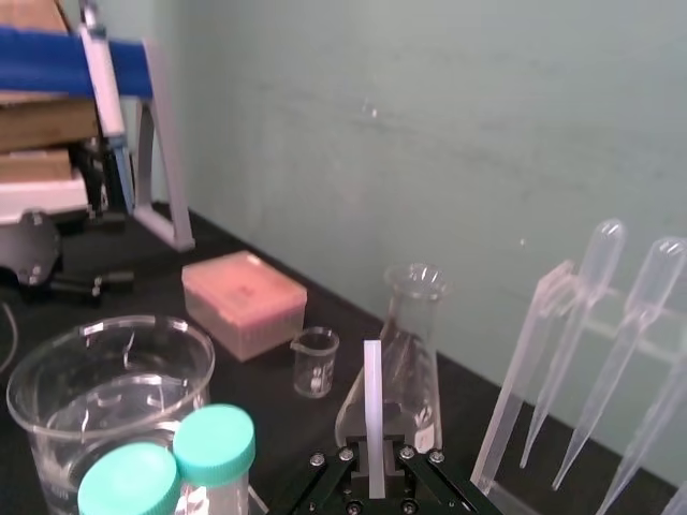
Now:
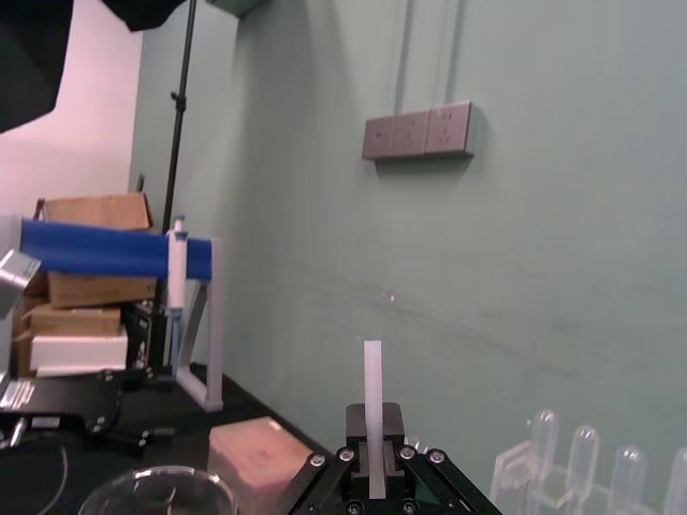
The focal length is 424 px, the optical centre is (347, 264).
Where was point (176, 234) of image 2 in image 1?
[90, 31]
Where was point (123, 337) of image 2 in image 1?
[79, 181]
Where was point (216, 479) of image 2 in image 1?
[184, 326]
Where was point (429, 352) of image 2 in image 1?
[418, 173]
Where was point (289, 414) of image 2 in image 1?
[269, 248]
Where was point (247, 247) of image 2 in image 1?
[198, 64]
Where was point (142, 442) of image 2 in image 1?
[95, 290]
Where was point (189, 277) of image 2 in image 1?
[123, 93]
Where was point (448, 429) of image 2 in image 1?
[436, 252]
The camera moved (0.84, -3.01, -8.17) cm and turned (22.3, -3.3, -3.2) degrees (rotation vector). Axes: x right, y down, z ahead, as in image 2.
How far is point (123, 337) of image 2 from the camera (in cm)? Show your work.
In image 1: (79, 181)
Lens distortion: small
With the camera's turn undone = (79, 181) rotated by (-22.3, 3.3, 3.2) degrees = (114, 334)
Shift in x = 114 - 123 = -9 px, too small to triangulate
Estimated depth: about 169.0 cm
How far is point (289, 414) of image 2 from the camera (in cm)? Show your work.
In image 1: (269, 248)
Lens distortion: small
With the camera's turn undone = (269, 248) rotated by (-22.3, 3.3, 3.2) degrees = (287, 415)
Shift in x = 287 - 289 = -2 px, too small to triangulate
Estimated depth: about 114.8 cm
